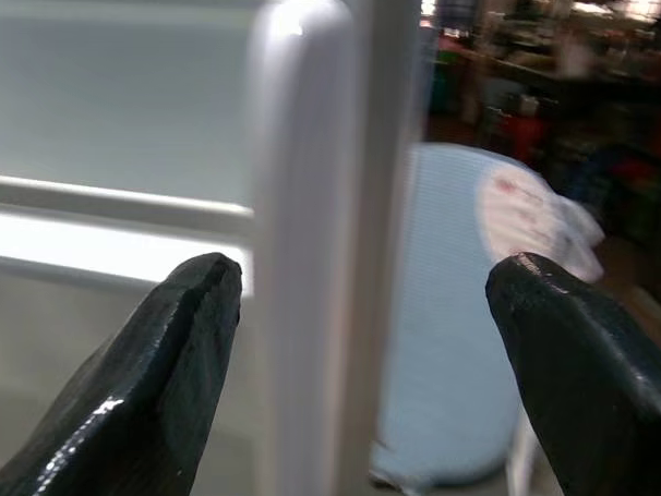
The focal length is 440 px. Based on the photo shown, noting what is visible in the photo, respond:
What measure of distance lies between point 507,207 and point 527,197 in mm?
34

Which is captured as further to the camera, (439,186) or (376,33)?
(439,186)

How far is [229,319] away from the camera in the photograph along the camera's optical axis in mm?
95

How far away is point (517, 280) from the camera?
0.090 meters

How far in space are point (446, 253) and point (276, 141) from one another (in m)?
0.540

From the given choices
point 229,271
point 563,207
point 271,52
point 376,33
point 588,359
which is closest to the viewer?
point 588,359

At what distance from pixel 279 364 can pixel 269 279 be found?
47 millimetres

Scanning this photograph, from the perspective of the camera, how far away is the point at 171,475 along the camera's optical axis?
6.7 centimetres

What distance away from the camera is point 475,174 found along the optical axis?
675 mm

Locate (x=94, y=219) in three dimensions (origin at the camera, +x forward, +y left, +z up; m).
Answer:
(0.226, 0.122, 0.015)

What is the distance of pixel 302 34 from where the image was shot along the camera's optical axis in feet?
0.530

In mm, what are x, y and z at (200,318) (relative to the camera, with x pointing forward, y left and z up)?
(74, 22, -12)

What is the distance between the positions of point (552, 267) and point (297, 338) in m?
0.140

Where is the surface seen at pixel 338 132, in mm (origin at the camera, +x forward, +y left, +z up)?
(194, -3, 51)

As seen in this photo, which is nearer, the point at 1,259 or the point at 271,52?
the point at 271,52

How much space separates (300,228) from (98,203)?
111 mm

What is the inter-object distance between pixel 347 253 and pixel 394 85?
0.090 metres

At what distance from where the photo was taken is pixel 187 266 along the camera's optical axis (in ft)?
0.287

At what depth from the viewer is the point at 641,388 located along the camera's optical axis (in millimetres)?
58

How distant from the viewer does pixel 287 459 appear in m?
0.236

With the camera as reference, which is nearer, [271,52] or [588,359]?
[588,359]

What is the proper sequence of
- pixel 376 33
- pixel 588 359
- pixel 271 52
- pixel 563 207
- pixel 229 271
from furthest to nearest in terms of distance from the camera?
1. pixel 563 207
2. pixel 376 33
3. pixel 271 52
4. pixel 229 271
5. pixel 588 359

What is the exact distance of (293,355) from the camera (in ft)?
0.689
